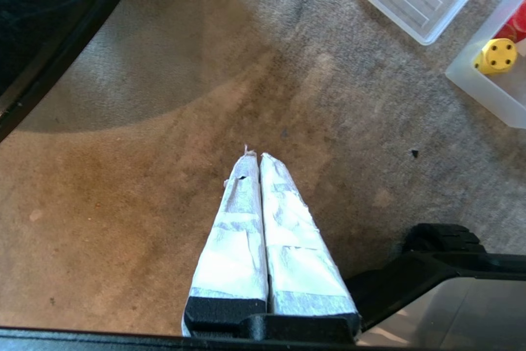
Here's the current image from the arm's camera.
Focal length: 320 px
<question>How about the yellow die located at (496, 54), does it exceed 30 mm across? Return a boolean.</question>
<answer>true</answer>
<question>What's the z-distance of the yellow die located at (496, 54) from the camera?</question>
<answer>48.8 cm</answer>
